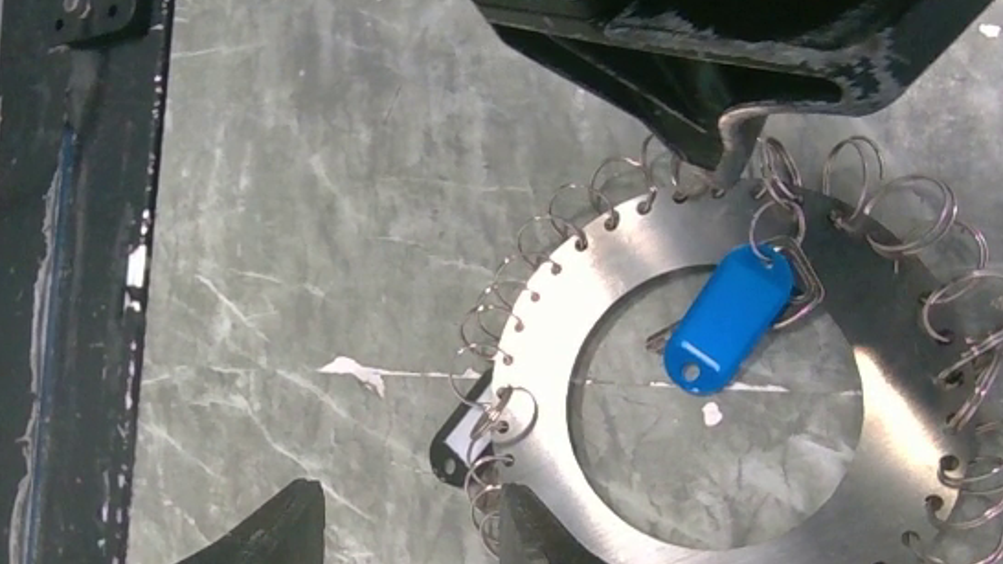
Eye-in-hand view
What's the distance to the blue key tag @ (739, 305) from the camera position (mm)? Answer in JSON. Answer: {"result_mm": 234}
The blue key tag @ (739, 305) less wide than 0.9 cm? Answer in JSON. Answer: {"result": false}
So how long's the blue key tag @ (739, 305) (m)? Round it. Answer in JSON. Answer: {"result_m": 0.05}
